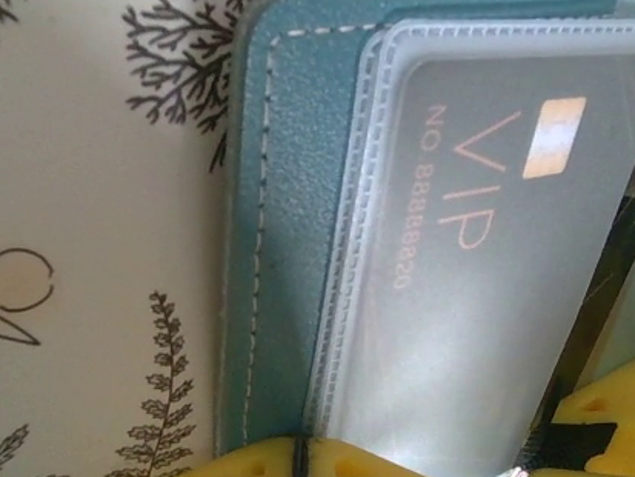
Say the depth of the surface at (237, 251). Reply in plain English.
It's roughly 2.7in from the lens.
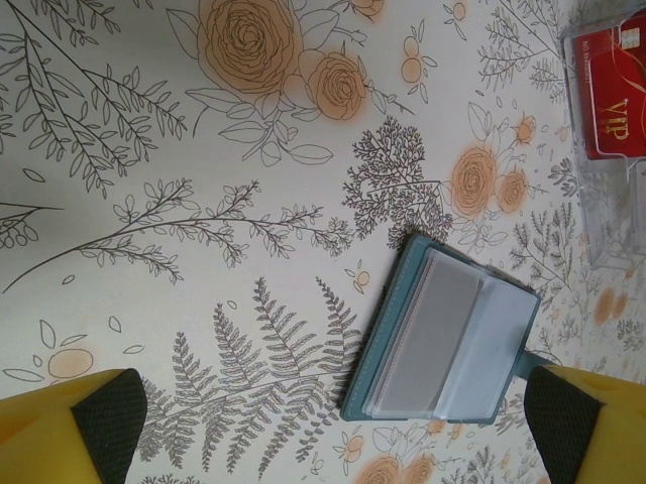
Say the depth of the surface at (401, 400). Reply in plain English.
It's roughly 8.6in from the lens.
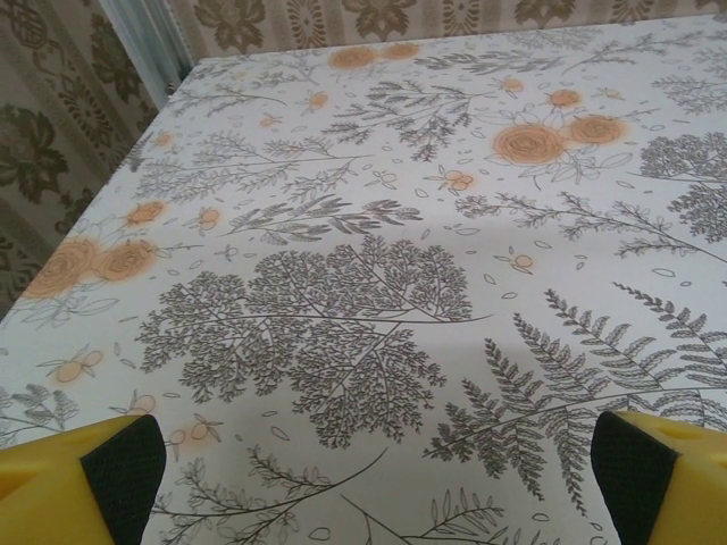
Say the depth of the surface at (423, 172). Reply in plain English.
It's roughly 10.2in from the lens.
